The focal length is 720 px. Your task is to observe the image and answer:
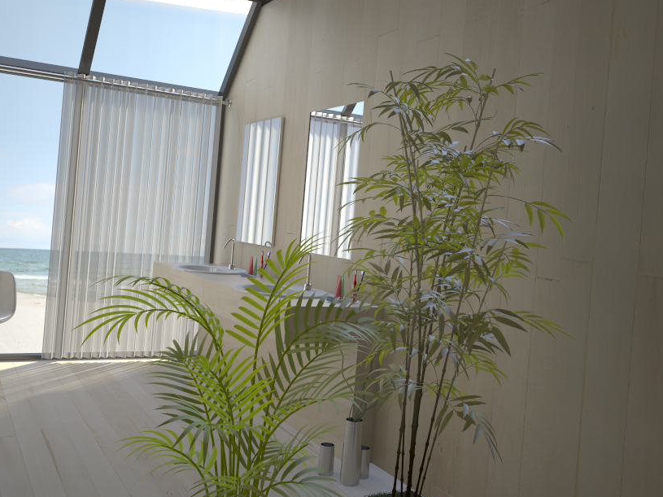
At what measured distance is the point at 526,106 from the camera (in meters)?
2.77

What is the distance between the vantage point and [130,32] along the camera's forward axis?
591 inches

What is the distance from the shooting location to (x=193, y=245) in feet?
18.7

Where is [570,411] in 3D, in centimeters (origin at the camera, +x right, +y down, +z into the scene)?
(83, 57, 252)

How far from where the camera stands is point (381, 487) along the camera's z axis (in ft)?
10.8

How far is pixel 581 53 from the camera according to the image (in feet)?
8.34

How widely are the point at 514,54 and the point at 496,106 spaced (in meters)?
0.22

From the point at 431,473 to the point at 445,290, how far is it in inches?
48.7

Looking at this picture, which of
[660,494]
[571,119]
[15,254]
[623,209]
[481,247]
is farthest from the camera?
[15,254]

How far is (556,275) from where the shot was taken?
8.54ft

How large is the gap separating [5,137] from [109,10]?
11.0 feet

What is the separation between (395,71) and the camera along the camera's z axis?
3.61 metres

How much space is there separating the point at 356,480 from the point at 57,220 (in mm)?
3089

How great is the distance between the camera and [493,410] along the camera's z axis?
286 cm

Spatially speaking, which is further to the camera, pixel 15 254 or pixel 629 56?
pixel 15 254

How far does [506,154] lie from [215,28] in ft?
44.9

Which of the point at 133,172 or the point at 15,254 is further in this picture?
the point at 15,254

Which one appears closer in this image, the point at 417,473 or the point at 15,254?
the point at 417,473

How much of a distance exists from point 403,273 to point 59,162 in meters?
2.98

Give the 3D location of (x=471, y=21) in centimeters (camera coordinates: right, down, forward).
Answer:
(61, -99, 309)

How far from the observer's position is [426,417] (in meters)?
3.24

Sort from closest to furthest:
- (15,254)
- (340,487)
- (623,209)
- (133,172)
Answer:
(623,209)
(340,487)
(133,172)
(15,254)

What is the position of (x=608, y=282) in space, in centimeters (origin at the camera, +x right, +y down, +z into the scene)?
(92, 11, 240)
